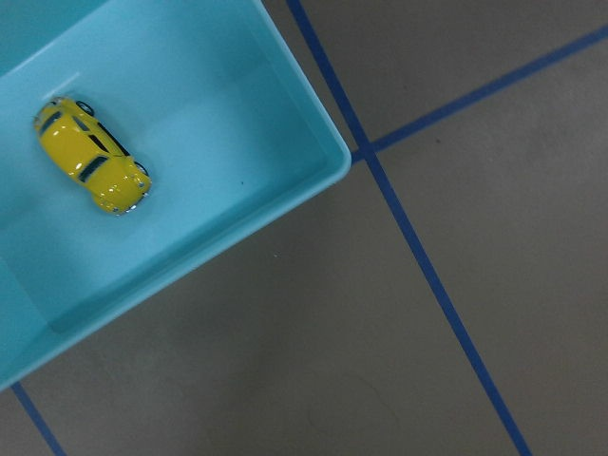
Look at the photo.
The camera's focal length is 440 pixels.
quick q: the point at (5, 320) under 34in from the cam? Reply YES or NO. YES
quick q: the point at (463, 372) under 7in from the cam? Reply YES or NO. NO
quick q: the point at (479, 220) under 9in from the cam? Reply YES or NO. NO
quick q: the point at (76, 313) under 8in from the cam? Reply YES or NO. NO
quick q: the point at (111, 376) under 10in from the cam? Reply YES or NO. NO
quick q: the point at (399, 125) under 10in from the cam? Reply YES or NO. NO
